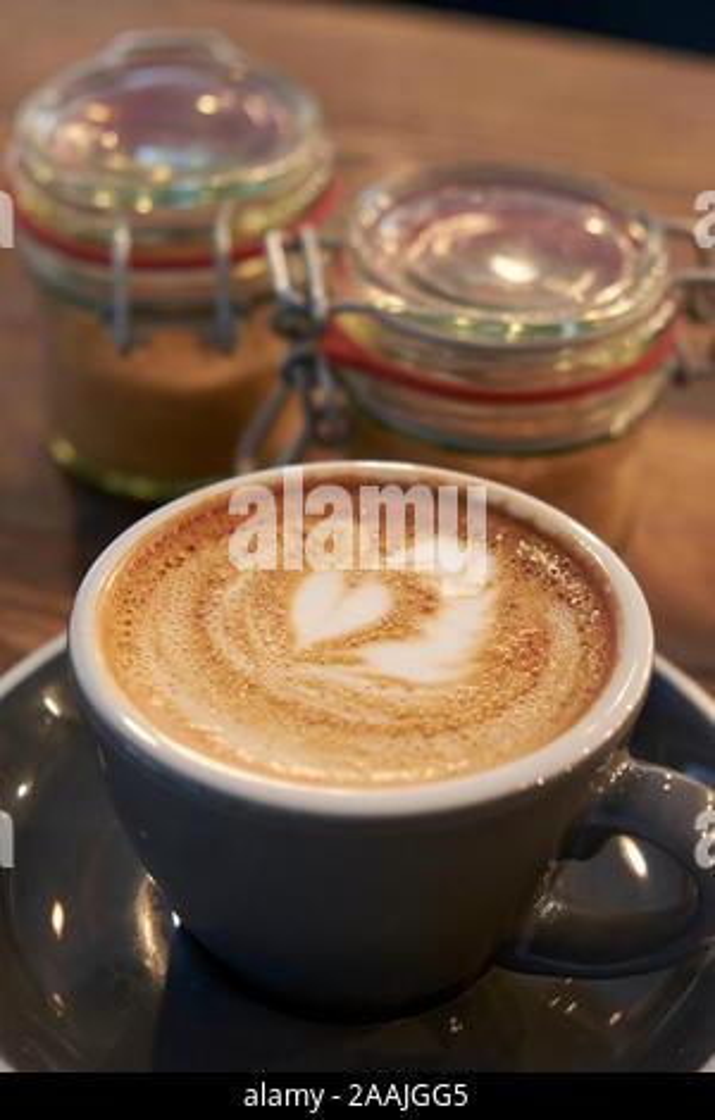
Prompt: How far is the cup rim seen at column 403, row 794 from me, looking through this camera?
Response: 332 mm

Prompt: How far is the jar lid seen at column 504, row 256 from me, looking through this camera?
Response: 475 mm

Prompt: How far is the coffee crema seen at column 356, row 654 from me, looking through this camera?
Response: 368 mm

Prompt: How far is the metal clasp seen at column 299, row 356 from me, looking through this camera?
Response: 466 mm

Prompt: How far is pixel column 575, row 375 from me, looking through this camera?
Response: 455 mm

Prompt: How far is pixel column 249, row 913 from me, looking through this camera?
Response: 352 mm

